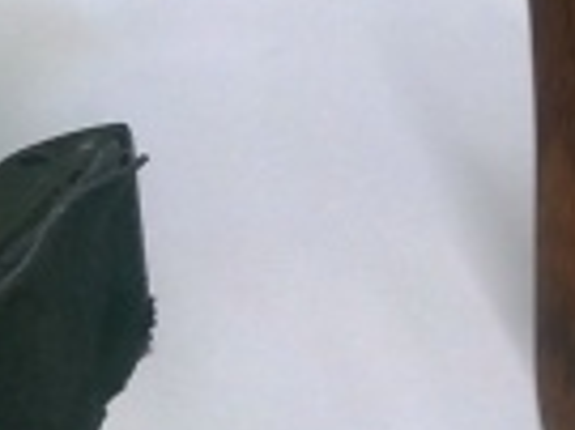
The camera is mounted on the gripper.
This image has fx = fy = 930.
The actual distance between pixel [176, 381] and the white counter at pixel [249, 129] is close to 0.113 meters.
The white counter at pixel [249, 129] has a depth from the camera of 0.347 meters.
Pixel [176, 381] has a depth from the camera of 0.265 meters.
